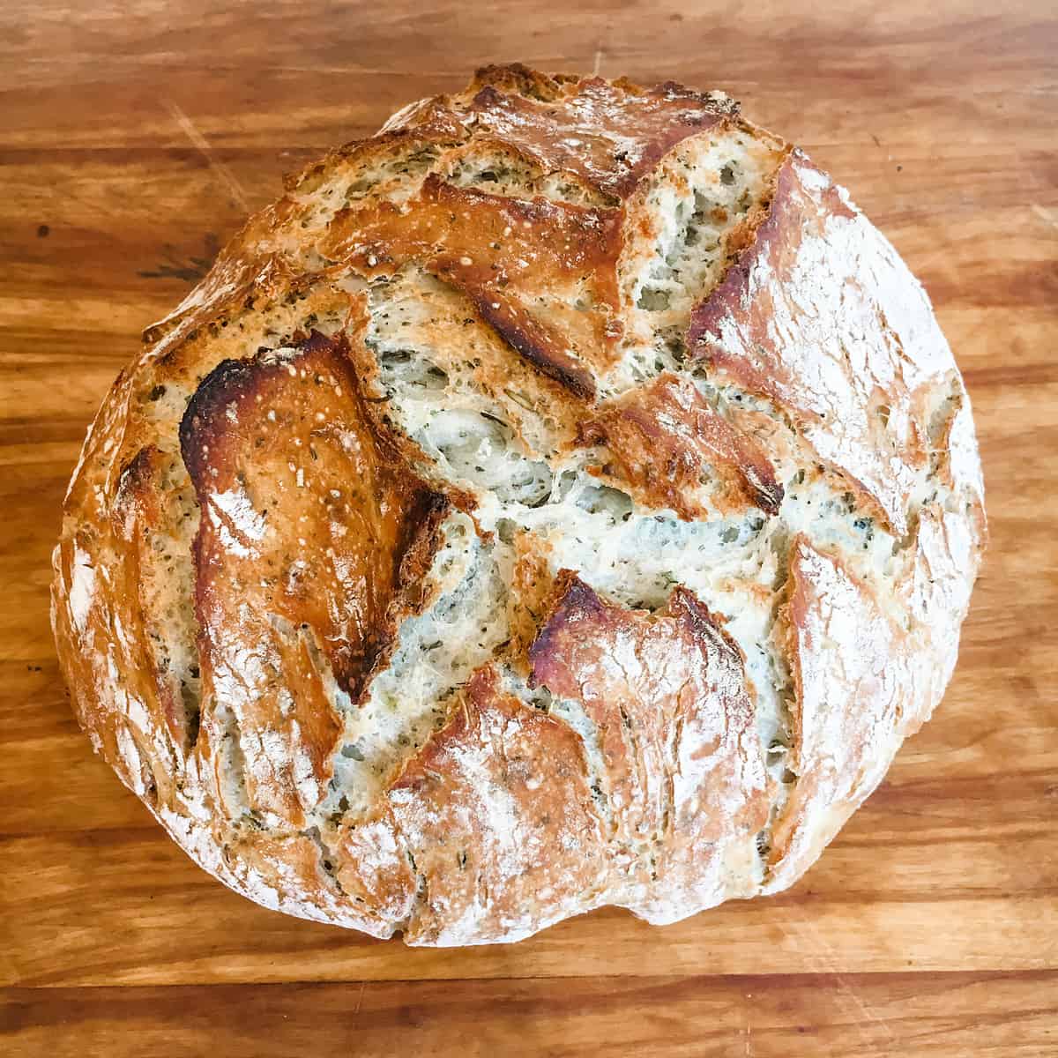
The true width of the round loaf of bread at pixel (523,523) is 9 in.
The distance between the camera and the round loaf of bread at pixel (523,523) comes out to 14 in.
